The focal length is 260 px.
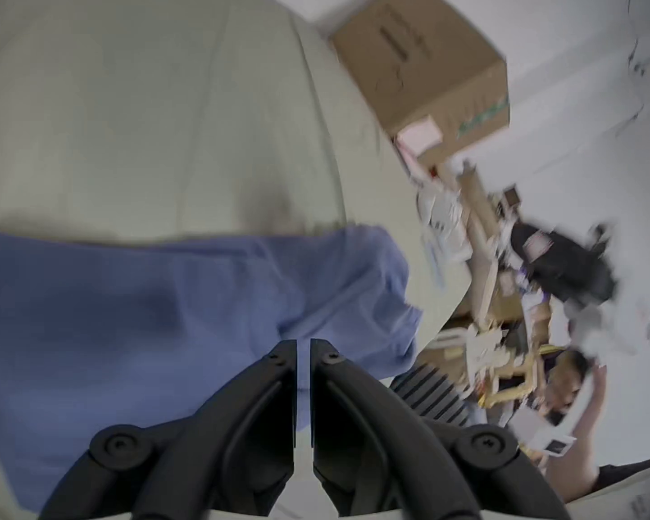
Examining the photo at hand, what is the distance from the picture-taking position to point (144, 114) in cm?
16.8

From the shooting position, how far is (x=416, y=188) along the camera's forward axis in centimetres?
81.5

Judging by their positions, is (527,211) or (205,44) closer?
(205,44)

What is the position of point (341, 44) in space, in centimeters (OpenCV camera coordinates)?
(9.1, -91.8, 83.7)

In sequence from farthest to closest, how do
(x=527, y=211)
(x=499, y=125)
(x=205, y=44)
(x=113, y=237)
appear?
(x=527, y=211)
(x=499, y=125)
(x=205, y=44)
(x=113, y=237)

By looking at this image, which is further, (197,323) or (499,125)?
(499,125)

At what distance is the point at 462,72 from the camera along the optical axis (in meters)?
0.589

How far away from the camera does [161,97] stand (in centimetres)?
18.6

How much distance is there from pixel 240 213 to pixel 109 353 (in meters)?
0.164

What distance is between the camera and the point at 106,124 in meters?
0.138

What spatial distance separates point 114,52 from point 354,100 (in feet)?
2.178

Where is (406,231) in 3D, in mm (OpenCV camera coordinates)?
(191, -63, 576)

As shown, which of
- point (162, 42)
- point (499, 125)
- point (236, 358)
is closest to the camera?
point (236, 358)

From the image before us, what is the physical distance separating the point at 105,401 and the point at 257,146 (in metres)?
0.286

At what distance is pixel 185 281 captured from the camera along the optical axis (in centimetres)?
16.3

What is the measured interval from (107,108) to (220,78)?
0.560 ft

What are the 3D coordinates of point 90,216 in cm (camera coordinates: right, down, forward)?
(-15.7, -2.6, 12.2)

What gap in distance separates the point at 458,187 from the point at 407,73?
1.013 metres

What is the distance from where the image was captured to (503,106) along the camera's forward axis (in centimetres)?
73.5

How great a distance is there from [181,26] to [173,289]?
38.4 centimetres

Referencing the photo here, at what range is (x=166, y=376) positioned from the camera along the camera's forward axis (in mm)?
132

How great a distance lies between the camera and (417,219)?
68.8 cm
